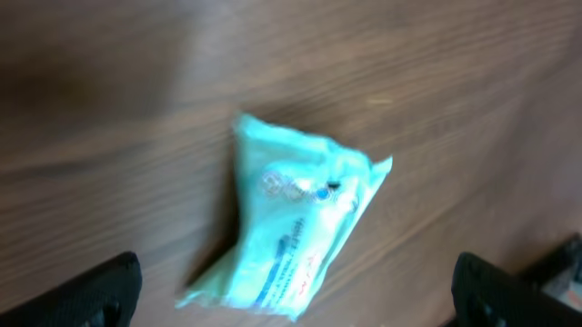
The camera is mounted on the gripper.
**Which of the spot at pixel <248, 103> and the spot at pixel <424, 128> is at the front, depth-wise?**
The spot at pixel <248, 103>

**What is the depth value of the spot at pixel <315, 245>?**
Roughly 0.174 meters

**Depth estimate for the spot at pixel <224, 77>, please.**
Roughly 0.145 meters

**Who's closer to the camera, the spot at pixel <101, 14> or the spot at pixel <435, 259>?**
The spot at pixel <101, 14>

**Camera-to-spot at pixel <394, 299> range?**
Roughly 0.293 meters

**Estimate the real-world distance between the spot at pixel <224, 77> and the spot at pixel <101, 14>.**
Roughly 0.054 meters

